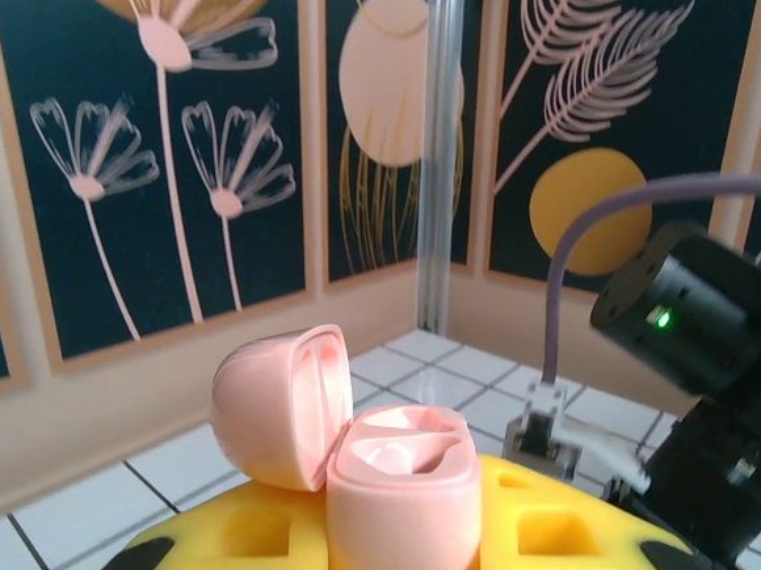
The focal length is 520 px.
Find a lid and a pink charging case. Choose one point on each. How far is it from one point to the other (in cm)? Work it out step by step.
Lid: at (284, 388), depth ~ 6.7 cm
Pink charging case: at (396, 468), depth ~ 6.9 cm
Difference in the image plane ~ 1.8 cm
Depth difference = 6.9 - 6.7 = 0.2 cm
Distance = sqrt(difference in the image plane**2 + depth difference**2) = sqrt(1.8**2 + 0.2**2) = 1.8 cm
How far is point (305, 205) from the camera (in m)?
0.692
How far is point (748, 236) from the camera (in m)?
0.623
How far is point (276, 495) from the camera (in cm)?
7.4
